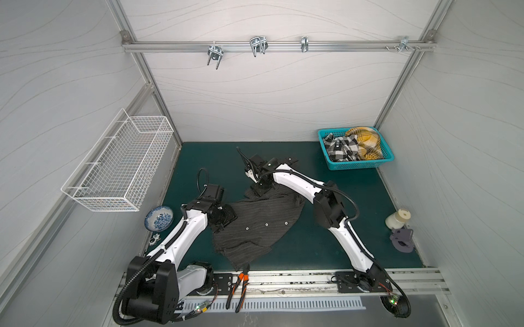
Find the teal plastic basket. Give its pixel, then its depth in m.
(344, 148), 1.087 m
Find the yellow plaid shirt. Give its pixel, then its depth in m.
(370, 147), 1.090 m
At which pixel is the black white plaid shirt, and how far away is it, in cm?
(344, 148), 108.6 cm
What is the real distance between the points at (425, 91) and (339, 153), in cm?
44.3
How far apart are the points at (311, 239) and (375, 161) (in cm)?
53.8
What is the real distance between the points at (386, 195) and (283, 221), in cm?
55.7
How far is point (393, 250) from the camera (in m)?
0.838
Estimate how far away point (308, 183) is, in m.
0.638
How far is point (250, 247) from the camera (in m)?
0.805
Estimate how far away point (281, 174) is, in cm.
69.3
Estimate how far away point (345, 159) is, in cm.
106.6
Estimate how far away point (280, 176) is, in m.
0.697
